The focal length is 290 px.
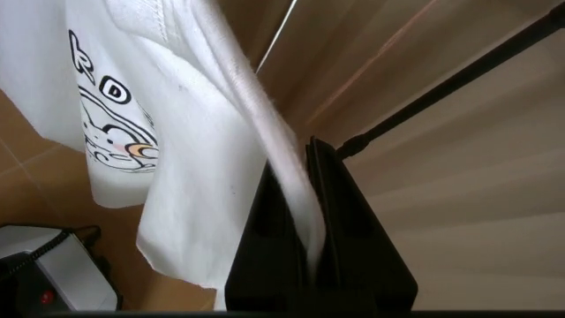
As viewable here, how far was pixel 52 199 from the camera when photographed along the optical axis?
1.011 m

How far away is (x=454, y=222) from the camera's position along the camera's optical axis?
0.830 meters

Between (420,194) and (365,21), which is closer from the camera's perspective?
(365,21)

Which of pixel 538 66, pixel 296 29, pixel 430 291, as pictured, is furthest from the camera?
pixel 430 291

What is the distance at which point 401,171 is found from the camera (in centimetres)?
87.4

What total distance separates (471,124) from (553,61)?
18.3cm

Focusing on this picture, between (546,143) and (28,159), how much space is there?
1511 millimetres

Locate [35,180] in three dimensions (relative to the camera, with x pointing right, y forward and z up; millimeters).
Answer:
(-885, 1008, -71)

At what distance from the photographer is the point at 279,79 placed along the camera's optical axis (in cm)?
103.5

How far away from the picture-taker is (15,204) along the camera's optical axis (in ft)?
3.157

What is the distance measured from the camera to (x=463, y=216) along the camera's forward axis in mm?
792

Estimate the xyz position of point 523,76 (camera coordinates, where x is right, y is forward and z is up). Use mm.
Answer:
(446, 525, 157)

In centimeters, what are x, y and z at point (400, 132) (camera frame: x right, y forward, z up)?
(33.0, 79.9, 7.7)

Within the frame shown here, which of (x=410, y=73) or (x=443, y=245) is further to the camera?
(x=443, y=245)

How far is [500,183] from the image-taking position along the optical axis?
667 mm

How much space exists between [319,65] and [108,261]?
996 mm

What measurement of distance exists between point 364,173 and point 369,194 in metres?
0.092

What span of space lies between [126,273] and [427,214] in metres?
1.059

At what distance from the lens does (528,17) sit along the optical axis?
0.462 metres

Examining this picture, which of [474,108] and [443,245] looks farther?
[443,245]

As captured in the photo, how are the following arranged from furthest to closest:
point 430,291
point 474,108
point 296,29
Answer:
point 430,291
point 296,29
point 474,108

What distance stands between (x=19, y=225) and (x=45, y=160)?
36.9cm

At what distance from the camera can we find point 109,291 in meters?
0.803
